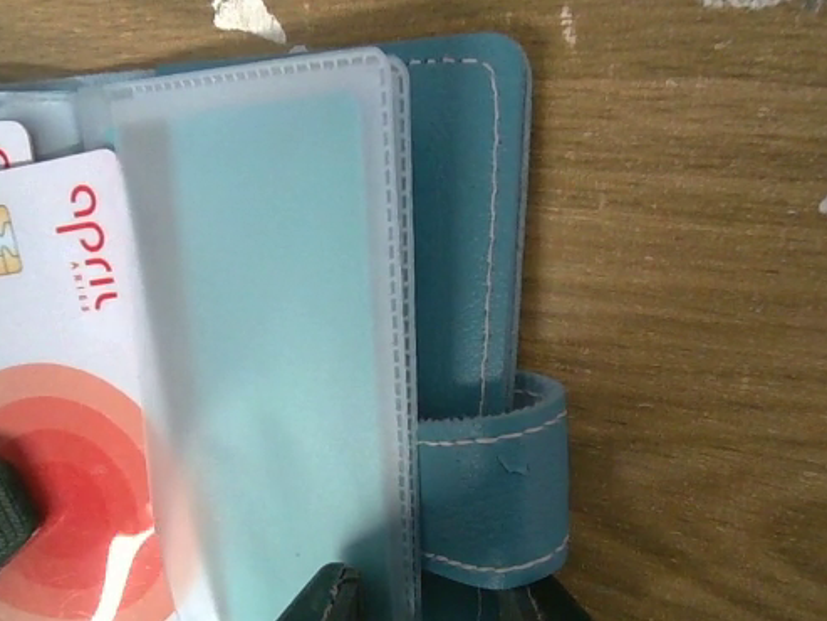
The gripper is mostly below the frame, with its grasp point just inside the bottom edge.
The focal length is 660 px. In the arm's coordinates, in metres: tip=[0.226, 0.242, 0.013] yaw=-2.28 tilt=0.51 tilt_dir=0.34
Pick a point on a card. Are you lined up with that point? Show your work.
Card: at (19, 326)
Spot straight below the gripper: (433, 597)
Gap right in the picture: about -0.073 m
Gap up in the picture: about 0.037 m
Picture right, in the arm's axes = (cos(yaw), sin(yaw)) = (cos(-2.28), sin(-2.28)) = (-0.651, -0.759)
Picture up, in the arm's axes = (-sin(yaw), cos(yaw)) = (0.759, -0.651)
Move = gap right * picture right + gap up * picture up = -0.073 * (-0.651, -0.759) + 0.037 * (0.759, -0.651) = (0.076, 0.031) m
New position = tip + move = (0.226, 0.242) + (0.076, 0.031) = (0.302, 0.273) m
Distance to move = sqrt(0.076^2 + 0.031^2) = 0.082 m
Lined up (within 0.02 m)? 0.082 >= 0.02, so no
